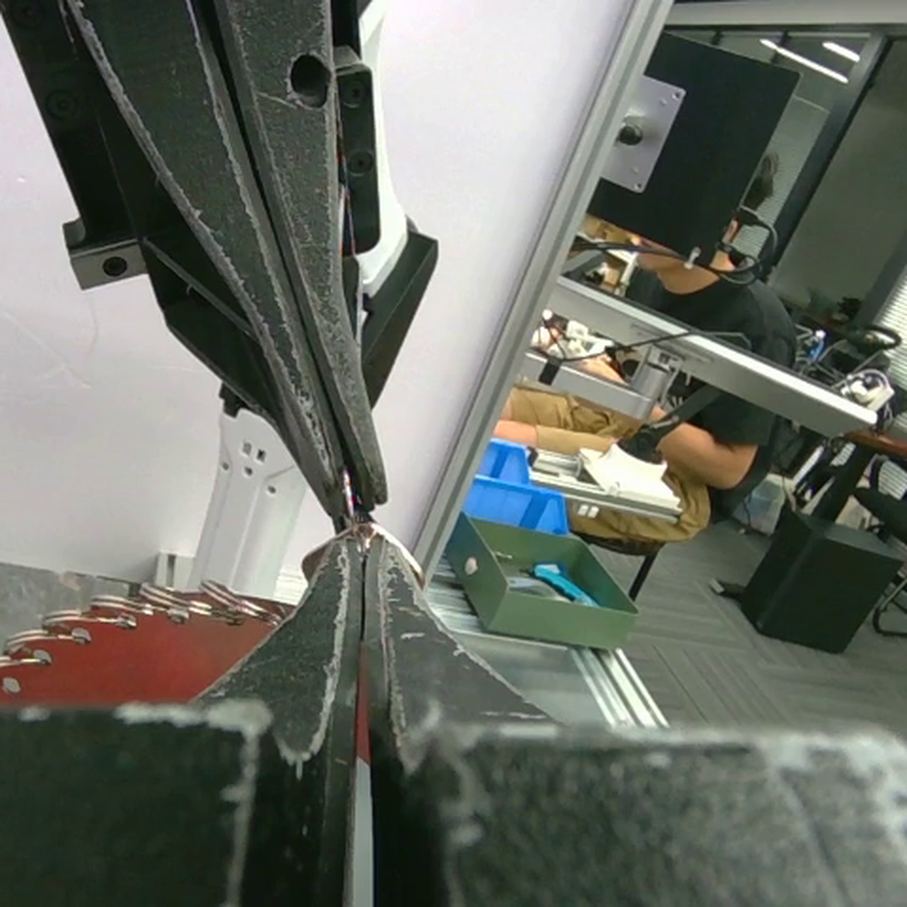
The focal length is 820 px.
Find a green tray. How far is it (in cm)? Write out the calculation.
Pixel: (560, 618)
Endpoints: (452, 568), (632, 604)
Span in pixels = sqrt((632 - 452)^2 + (604 - 568)^2) = 184 px
Real span ≈ 23.6 cm
Distance = focal length * real span / span in pixels = 820 * 23.6 / 184 = 105.2 cm
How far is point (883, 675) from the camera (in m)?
3.124
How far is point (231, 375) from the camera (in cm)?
19.3
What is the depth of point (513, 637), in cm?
99.7
